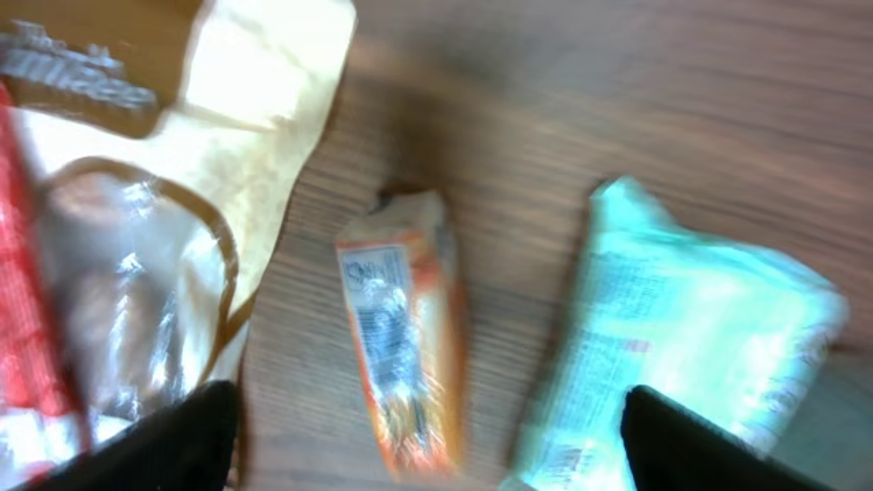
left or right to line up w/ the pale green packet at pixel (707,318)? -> Right, judging by the image.
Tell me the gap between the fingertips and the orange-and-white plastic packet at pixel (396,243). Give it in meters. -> About 0.039 meters from the orange-and-white plastic packet at pixel (396,243).
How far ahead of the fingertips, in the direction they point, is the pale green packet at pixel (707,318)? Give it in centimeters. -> I'd say 4.3 centimeters.
